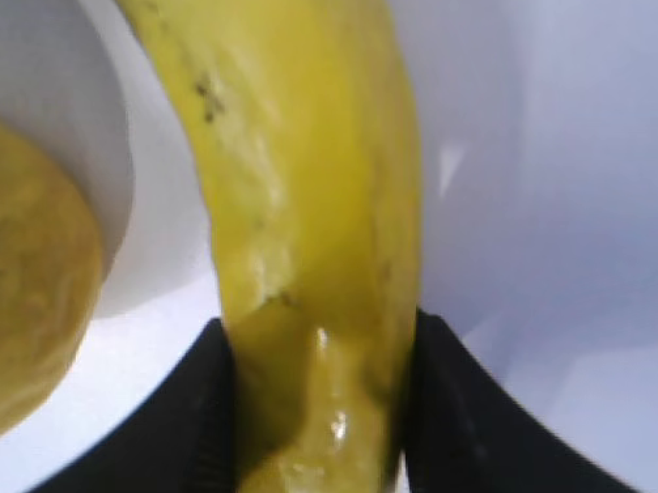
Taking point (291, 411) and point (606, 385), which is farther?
point (606, 385)

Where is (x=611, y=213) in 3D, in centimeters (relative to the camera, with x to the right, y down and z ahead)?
(5.3, -0.6, 12.1)

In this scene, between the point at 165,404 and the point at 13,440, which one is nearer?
the point at 165,404

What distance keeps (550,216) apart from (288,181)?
6.5 centimetres

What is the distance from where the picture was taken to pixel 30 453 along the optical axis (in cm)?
19.2

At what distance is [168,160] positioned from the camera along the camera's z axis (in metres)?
0.142

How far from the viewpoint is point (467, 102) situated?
0.119 m

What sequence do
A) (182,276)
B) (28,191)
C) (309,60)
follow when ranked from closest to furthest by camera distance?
(309,60) → (28,191) → (182,276)

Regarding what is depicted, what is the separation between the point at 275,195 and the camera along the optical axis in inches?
3.16

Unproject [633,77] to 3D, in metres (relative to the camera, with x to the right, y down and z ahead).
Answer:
(0.053, -0.029, 0.111)

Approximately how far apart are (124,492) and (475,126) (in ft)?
0.282

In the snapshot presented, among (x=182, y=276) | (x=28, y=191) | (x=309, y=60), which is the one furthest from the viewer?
(x=182, y=276)

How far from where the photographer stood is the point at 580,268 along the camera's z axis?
0.127m

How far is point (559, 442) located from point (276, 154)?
0.161ft

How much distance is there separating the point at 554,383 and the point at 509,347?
0.46 inches

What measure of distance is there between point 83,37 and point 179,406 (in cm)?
9.0

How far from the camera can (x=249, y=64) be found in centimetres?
7.6

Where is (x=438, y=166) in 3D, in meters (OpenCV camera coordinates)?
(0.021, -0.016, 0.125)

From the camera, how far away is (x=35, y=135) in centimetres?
14.9

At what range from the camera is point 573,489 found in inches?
2.69

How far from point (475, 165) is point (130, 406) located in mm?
111

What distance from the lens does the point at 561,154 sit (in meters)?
0.119

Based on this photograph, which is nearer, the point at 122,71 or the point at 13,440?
the point at 122,71
